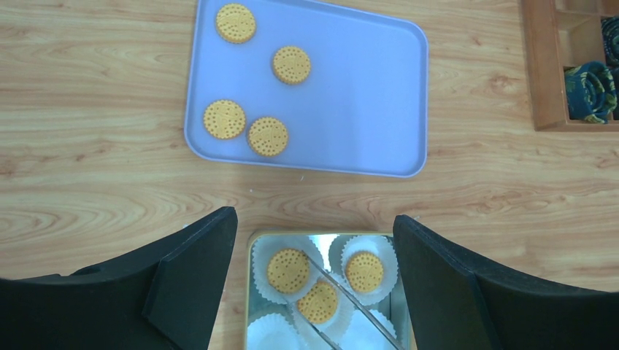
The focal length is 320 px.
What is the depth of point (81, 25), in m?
0.352
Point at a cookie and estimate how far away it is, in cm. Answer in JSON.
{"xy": [235, 21], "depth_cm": 38.3}
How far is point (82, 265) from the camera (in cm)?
33.2
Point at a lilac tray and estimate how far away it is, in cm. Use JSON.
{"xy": [353, 113], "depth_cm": 41.7}
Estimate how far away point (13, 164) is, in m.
0.326
